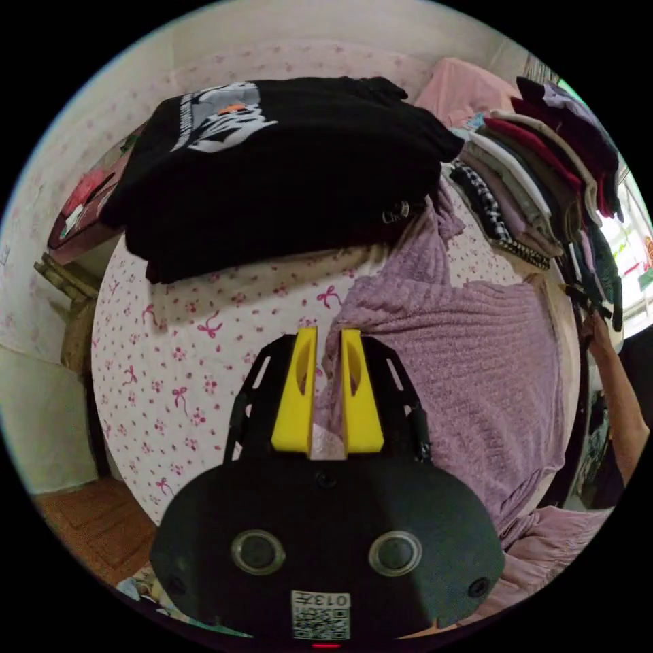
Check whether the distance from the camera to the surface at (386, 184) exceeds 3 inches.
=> Yep
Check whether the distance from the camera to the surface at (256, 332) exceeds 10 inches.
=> Nope
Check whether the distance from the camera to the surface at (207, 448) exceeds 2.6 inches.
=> Yep
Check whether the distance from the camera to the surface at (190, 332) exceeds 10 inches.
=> Nope
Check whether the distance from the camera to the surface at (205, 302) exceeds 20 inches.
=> Nope
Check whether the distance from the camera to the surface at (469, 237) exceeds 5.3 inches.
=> Yep
